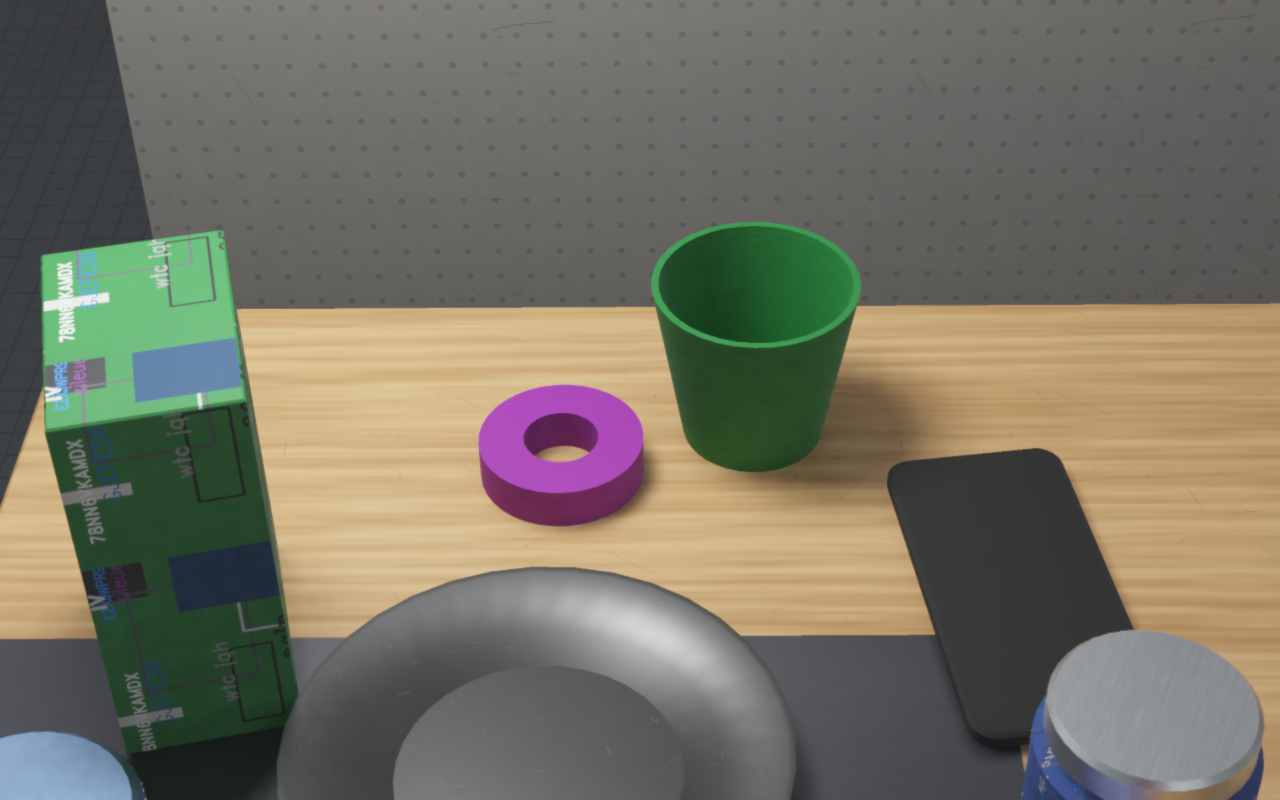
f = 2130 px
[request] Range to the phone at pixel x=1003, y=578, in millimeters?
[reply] about 852 mm
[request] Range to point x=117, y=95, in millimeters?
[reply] about 2809 mm
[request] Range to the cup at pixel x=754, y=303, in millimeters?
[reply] about 939 mm
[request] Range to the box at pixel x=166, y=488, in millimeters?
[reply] about 722 mm
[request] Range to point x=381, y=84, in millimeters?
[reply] about 1149 mm
